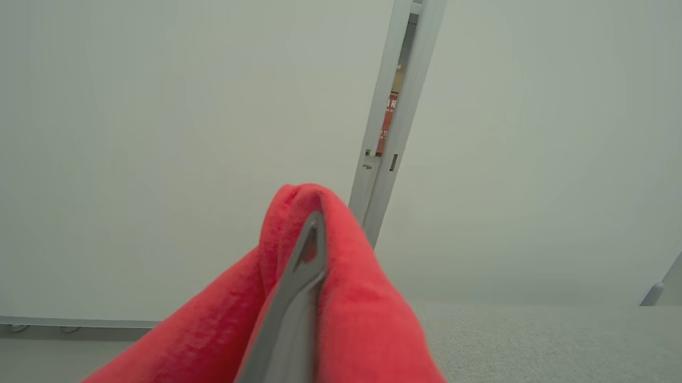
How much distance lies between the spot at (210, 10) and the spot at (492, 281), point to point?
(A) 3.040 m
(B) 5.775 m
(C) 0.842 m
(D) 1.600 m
(C) 0.842 m
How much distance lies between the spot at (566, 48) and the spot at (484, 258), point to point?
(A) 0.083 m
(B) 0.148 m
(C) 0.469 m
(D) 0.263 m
(C) 0.469 m
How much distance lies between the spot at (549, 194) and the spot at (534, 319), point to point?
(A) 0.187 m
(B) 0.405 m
(B) 0.405 m
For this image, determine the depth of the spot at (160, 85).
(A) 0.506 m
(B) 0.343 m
(A) 0.506 m
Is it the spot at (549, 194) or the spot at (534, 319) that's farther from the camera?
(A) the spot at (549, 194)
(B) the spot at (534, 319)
(A) the spot at (549, 194)
